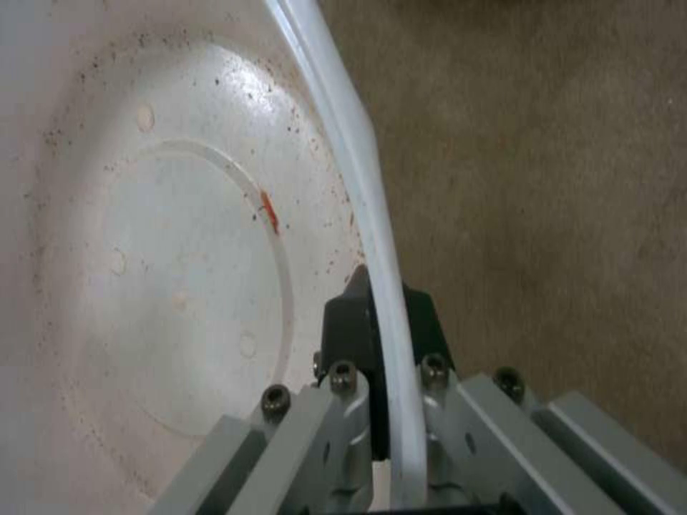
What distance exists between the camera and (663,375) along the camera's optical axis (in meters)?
0.592

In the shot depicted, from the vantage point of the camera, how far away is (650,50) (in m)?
0.563

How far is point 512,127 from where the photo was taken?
2.096ft

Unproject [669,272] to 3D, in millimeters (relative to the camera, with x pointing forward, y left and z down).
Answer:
(580, -542, 17)

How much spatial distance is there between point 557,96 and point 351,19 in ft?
1.311

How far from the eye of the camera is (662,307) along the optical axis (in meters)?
0.585

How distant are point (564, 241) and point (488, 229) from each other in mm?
129

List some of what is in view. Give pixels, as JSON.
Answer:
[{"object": "container", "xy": [164, 272]}]

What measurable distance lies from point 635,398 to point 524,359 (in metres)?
0.179

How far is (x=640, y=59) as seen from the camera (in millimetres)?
568

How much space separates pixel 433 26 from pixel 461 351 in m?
0.477

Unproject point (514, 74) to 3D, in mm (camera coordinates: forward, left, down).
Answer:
(630, -309, -250)

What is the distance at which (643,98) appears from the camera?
0.572 metres

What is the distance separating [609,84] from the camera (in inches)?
23.06

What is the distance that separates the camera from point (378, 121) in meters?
0.714
